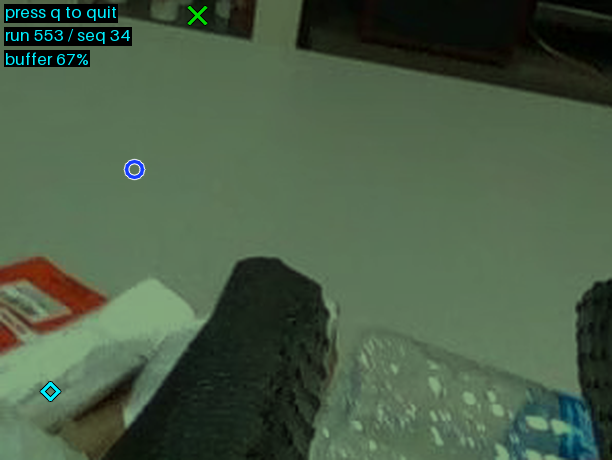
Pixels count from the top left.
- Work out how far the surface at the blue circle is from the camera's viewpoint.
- 453 millimeters, roughly.
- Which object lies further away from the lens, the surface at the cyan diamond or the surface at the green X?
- The more distant is the surface at the green X.
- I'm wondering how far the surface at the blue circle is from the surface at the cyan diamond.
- They're about 213 millimeters apart.
